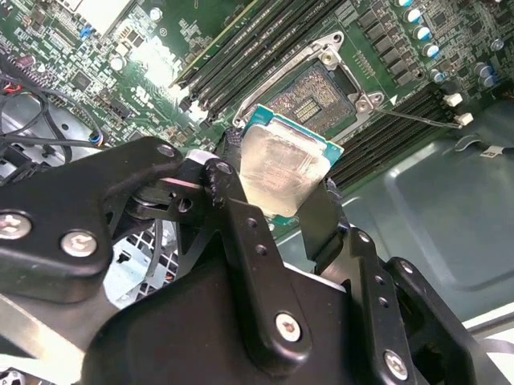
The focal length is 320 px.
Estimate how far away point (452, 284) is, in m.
0.182
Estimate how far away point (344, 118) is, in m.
0.250
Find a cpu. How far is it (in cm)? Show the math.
Pixel: (281, 164)
Edge pixels: (240, 146), (315, 187)
Apparent size = sqrt((315 - 240)^2 + (187 - 146)^2) = 85 px
True size ≈ 4.1 cm
Depth = focal length * true size / apparent size = 320 * 4.1 / 85 = 15.4 cm
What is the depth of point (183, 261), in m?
0.101
